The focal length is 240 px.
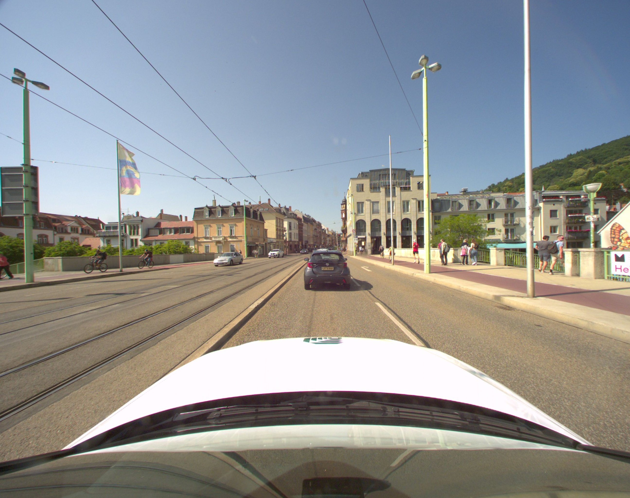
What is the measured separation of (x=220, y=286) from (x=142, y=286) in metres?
3.47

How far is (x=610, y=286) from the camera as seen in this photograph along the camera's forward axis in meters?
7.08

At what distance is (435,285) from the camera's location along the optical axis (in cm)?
947

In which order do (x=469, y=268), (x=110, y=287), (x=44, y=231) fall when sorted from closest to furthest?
(x=110, y=287) → (x=469, y=268) → (x=44, y=231)

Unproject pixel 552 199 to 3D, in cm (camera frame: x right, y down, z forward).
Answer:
(4047, -820, 4094)

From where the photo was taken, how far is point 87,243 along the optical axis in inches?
2588

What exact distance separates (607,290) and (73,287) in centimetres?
2030

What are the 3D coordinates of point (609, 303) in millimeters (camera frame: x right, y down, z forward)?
(6447, 1222, 5237)

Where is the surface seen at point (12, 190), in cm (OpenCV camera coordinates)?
(-1651, -301, 1268)

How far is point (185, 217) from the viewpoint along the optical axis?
7832cm

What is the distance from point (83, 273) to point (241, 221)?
31.5 meters

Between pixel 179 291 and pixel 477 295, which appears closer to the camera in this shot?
pixel 477 295

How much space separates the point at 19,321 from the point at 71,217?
10266 centimetres

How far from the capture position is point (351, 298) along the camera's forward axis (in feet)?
24.5

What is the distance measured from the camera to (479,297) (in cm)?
722

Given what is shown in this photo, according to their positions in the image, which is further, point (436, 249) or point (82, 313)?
point (436, 249)

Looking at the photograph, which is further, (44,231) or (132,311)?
(44,231)

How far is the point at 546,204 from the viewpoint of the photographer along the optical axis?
4094 cm

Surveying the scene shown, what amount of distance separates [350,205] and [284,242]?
3349cm

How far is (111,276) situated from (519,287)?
22771 mm

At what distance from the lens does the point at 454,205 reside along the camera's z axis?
44.7 metres

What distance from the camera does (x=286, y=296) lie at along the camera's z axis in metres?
7.75

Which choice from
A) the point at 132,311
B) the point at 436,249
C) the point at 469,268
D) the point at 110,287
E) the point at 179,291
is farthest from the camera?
the point at 436,249
